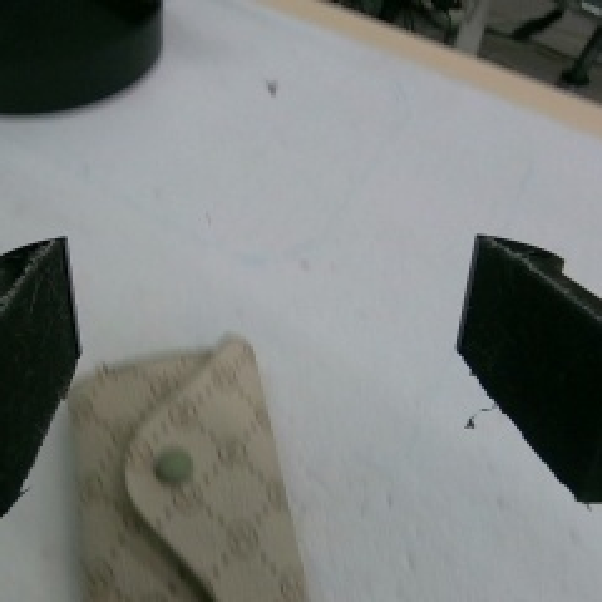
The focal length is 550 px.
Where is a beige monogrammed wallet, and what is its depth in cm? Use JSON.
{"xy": [186, 520], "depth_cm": 14.5}
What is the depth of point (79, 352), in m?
0.113
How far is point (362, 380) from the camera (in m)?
0.210
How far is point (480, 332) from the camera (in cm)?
10.4
